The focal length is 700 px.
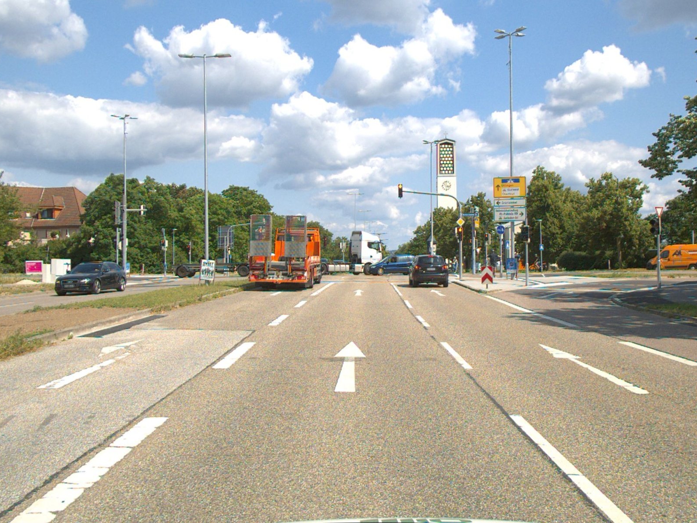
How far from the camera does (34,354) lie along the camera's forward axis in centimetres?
1105

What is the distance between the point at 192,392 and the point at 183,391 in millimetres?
167

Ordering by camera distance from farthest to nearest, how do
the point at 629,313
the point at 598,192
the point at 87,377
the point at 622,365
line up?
the point at 598,192
the point at 629,313
the point at 622,365
the point at 87,377

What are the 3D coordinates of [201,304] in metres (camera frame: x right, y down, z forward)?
(-4.62, 1.29, 22.41)

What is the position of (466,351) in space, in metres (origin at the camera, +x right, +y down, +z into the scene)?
(1.96, 1.43, 11.59)

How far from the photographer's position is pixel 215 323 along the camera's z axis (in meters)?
16.3

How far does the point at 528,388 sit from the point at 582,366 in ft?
6.90

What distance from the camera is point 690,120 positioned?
74.5 feet

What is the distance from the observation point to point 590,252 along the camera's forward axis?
245 feet

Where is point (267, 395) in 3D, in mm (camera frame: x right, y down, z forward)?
(-907, 1432, 7953)

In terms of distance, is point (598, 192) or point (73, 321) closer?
point (73, 321)

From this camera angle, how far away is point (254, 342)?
1274cm

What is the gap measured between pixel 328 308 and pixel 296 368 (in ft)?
37.1

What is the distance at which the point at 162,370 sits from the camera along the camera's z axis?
962cm

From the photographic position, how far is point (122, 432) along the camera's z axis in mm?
6255

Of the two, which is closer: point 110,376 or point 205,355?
point 110,376

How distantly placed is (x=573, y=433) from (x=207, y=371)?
5.10m

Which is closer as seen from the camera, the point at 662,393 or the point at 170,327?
the point at 662,393

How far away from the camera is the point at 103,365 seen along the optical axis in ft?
32.9

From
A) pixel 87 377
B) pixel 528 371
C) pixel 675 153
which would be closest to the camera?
pixel 87 377

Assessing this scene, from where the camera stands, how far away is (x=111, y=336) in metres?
13.5

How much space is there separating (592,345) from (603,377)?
3.64 metres

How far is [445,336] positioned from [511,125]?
30826mm
